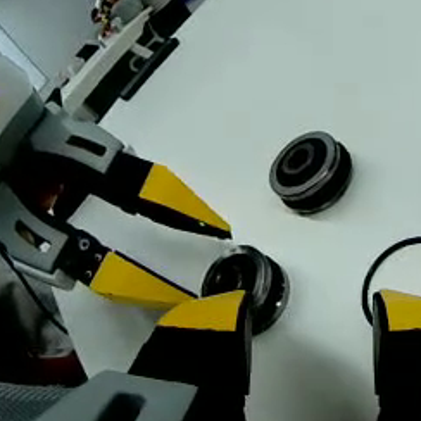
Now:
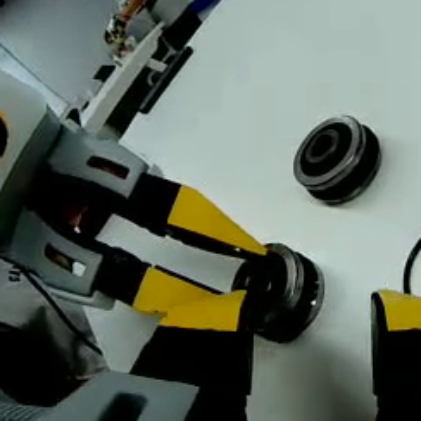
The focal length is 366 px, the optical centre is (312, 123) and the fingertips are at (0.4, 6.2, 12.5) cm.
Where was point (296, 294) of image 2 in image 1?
[264, 294]
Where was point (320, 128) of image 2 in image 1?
[297, 141]
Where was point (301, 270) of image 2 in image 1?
[269, 272]
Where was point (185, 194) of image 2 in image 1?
[157, 171]
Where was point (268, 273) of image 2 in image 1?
[239, 272]
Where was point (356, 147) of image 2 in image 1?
[330, 163]
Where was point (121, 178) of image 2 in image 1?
[98, 156]
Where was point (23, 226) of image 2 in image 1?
out of view
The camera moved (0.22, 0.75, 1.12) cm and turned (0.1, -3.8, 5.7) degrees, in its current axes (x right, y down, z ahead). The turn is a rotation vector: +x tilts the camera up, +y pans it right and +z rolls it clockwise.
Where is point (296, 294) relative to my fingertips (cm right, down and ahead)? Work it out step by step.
In image 1: (264, 294)
Lens distortion: too large to triangulate
Estimated depth ≈ 13.3 cm
Right of the camera ≈ -0.6 cm
Down from the camera ≈ 6.7 cm
From the fingertips = (right, down, depth) - fingertips = (-0.6, 6.7, 13.3) - (0.4, 6.2, 12.5) = (-1.0, 0.5, 0.8) cm
Between the fingers? maybe
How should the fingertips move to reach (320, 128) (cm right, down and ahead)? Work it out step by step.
In image 1: (297, 141)
Lens distortion: small
Corrected for the turn = (297, 141) rotated by (-0.1, 3.8, -5.7) degrees = (323, 142)
Shift in y = 142 - 128 = 14 px
Pixels from centre = 142 - 123 = 19 px
Depth = (focal length * move down - pixels from centre * move ahead) / shift = (366 * 0.75 - 19 * 1.12) / 14 = (274.5 - 21.28) / 14 = 253.22 / 14 = 18.1 cm
Right of the camera = (x - centre x) * depth / focal length = (320 - 312) * 18.1 / 366 = 0.4 cm
Down from the camera = (y - centre y) * depth / focal length = (128 - 123) * 18.1 / 366 = 0.2 cm
From the fingertips = (right, down, depth) - fingertips = (0.4, 0.2, 18.1) - (0.4, 6.2, 12.5) = (0.0, -6.0, 5.6) cm
Between the fingers? no
